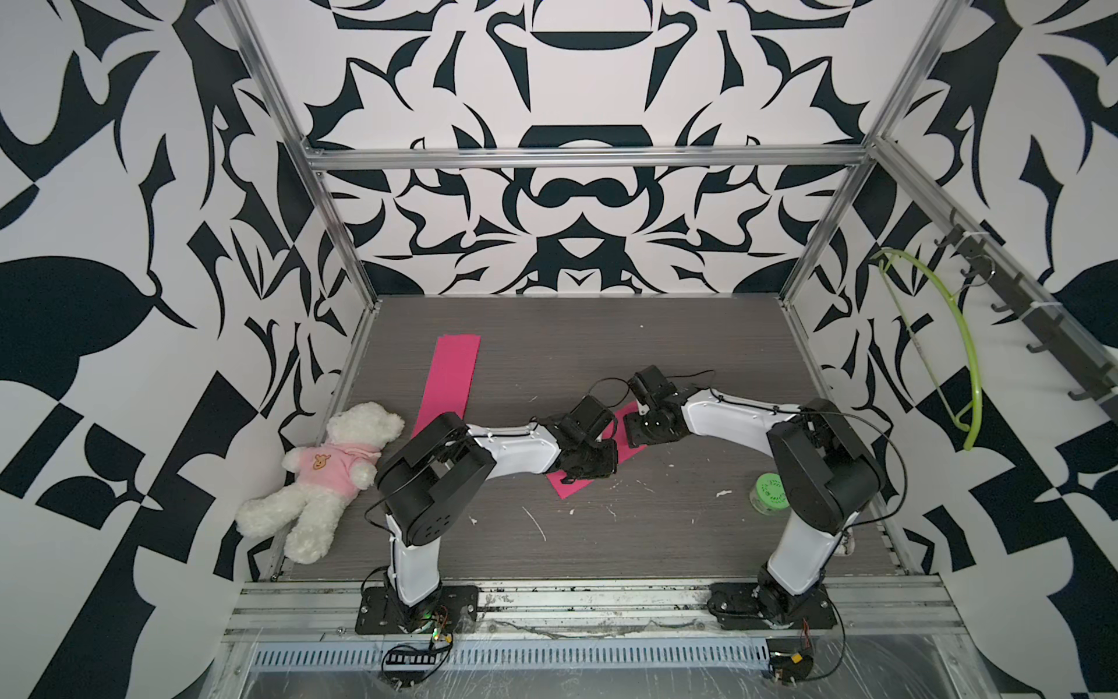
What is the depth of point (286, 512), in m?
0.787
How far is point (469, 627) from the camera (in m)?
0.732
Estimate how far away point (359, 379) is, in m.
1.068
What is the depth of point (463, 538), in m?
0.841
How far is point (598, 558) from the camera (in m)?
0.815
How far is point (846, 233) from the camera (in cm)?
104.7
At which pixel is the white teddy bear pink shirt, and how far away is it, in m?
(328, 473), 0.831 m
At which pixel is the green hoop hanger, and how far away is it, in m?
(880, 256), 0.909 m
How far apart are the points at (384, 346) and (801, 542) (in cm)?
101.9
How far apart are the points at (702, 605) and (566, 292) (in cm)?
80.5
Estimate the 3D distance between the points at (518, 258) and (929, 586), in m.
1.092
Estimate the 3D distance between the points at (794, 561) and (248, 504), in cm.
88.6
